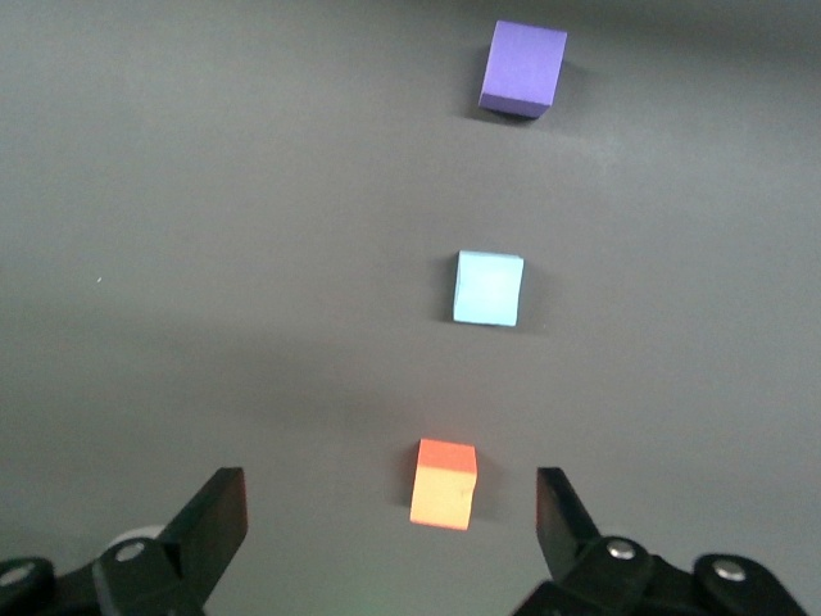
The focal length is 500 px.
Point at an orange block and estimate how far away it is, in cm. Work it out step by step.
Position in the image: (445, 465)
Opposite edges: (439, 525), (450, 443)
Size in pixels = sqrt((450 - 439)**2 + (525 - 443)**2) = 83 px
Real size ~ 8.4 cm
Distance = focal length * real size / size in pixels = 500 * 8.4 / 83 = 50.6 cm
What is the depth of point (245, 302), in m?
0.53
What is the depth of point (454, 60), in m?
0.48
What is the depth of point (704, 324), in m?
0.51
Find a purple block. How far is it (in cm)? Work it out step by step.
Position in the image: (526, 51)
Opposite edges: (487, 62), (557, 77)
Size in pixels = sqrt((557 - 487)**2 + (77 - 62)**2) = 72 px
Real size ~ 6.1 cm
Distance = focal length * real size / size in pixels = 500 * 6.1 / 72 = 42.4 cm
